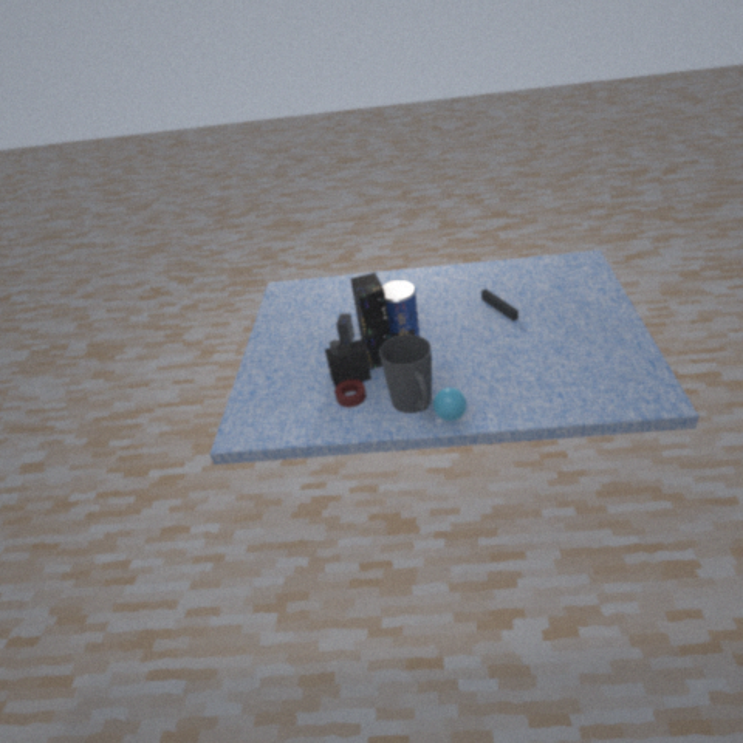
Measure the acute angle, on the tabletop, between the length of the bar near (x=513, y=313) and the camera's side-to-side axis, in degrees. About 63°.
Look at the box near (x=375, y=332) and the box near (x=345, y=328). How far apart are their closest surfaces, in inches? About 1.2 inches.
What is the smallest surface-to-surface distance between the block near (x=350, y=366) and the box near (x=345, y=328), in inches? About 3.3 inches.
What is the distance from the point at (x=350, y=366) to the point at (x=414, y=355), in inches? About 4.8 inches.
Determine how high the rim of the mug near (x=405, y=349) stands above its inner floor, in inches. About 4.3 inches.
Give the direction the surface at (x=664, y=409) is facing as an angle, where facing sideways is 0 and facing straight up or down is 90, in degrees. About 89°.
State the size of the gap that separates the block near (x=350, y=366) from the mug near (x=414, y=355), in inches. About 2.3 inches.
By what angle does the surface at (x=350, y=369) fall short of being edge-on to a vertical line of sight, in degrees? About 0°.
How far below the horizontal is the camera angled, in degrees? About 38°.
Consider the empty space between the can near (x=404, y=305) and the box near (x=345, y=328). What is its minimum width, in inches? About 2.5 inches.
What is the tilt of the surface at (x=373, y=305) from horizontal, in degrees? About 90°.
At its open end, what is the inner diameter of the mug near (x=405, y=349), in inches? About 3.3 inches.
